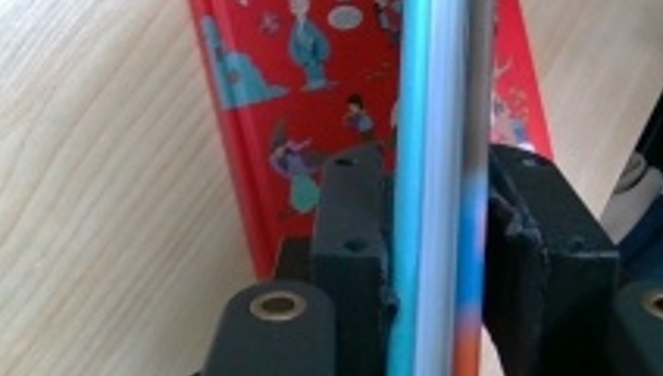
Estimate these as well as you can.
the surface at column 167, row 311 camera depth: 0.266 m
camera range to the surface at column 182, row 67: 0.276 m
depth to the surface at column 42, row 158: 0.248 m
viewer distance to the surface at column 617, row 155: 0.402 m
